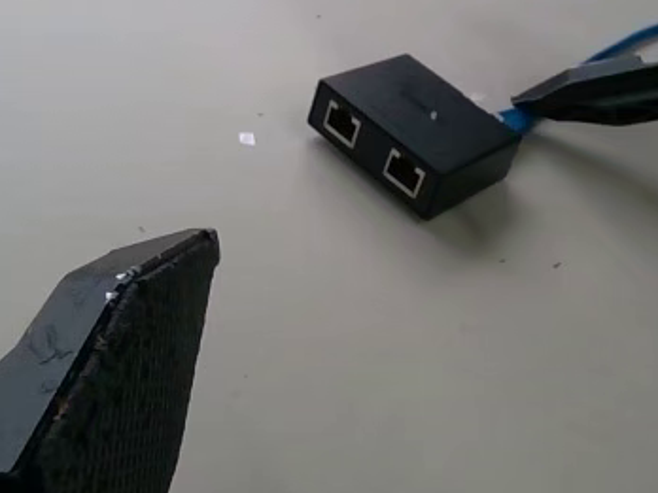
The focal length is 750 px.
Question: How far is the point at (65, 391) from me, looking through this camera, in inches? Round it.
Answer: Along the camera's viewing axis, the point at (65, 391) is 3 in out.

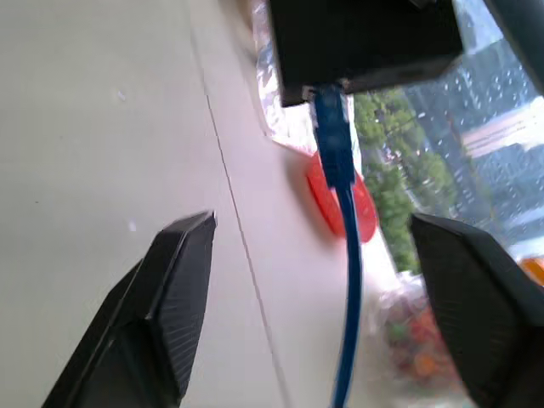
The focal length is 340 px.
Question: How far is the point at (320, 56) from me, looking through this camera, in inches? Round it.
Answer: Along the camera's viewing axis, the point at (320, 56) is 4 in out.

